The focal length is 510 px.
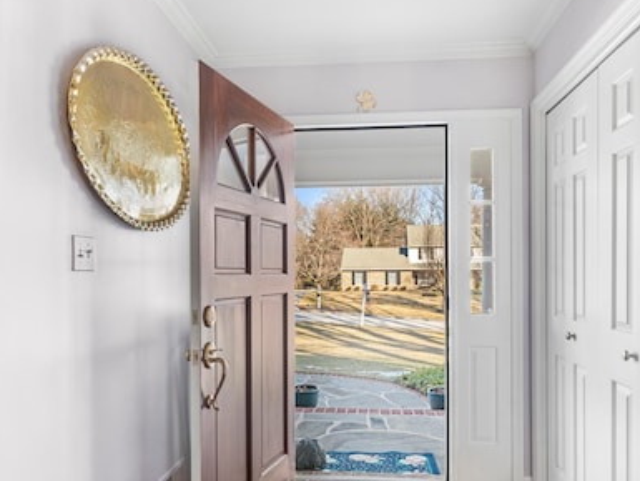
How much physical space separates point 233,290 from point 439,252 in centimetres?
416

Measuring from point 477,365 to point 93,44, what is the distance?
7.75 ft

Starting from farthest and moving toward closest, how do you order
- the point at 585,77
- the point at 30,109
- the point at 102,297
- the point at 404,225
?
the point at 404,225, the point at 585,77, the point at 102,297, the point at 30,109

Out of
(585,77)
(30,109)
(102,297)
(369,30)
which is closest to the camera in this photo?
(30,109)

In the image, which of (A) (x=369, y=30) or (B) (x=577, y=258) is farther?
(A) (x=369, y=30)

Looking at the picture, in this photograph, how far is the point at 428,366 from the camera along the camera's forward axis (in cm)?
585

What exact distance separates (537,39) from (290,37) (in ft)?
4.27

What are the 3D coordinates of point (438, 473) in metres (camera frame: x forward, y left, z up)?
(3.11, -0.74, -1.46)

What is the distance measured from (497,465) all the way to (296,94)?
7.88 feet

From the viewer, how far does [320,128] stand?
302 centimetres

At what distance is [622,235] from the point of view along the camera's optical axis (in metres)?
1.86

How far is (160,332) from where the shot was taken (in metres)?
2.33

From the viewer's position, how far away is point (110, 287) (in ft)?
6.20

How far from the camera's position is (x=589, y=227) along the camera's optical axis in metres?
2.15

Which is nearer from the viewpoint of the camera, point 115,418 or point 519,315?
point 115,418

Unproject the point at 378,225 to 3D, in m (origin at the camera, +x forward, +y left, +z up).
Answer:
(6.06, -0.69, 0.16)

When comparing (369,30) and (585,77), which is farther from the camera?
(369,30)

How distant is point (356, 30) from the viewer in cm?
273

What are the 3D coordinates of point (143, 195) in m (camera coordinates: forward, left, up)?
(2.04, 0.68, 0.17)

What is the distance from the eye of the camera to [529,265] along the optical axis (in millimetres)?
2796

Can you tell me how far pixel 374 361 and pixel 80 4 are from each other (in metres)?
4.95

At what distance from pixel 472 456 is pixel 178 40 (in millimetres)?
2693

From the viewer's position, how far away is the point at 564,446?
2.40 meters
